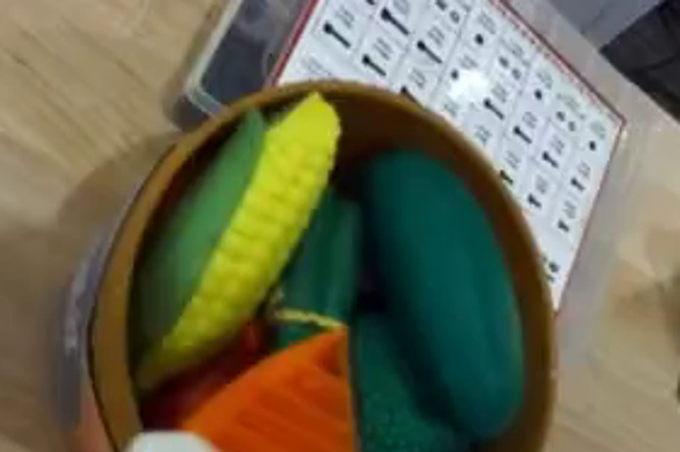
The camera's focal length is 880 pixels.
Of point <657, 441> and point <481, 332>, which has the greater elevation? point <481, 332>
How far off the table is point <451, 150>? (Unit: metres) 0.095 m
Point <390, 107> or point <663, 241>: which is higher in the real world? point <390, 107>
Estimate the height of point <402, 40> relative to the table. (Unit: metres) 0.031 m
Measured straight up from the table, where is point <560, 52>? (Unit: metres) 0.030 m
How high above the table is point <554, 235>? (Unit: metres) 0.032 m
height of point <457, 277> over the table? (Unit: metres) 0.101 m
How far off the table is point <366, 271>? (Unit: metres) 0.074 m
